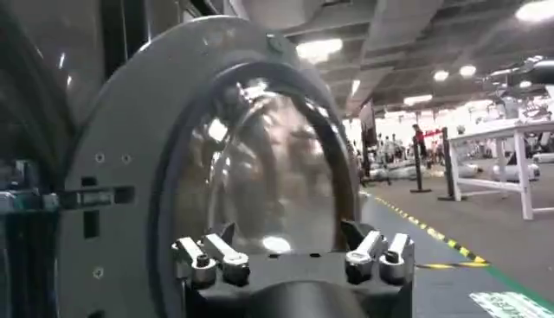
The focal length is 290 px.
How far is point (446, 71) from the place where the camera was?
8215 millimetres

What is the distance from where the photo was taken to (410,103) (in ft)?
27.682

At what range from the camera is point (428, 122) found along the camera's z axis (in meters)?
8.237

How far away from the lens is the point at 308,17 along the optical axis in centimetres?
626.1

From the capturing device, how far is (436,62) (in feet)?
27.179

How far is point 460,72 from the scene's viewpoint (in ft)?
26.600

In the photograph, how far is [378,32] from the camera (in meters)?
6.995

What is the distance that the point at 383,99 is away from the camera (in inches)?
342.43

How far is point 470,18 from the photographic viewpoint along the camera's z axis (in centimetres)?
690.5
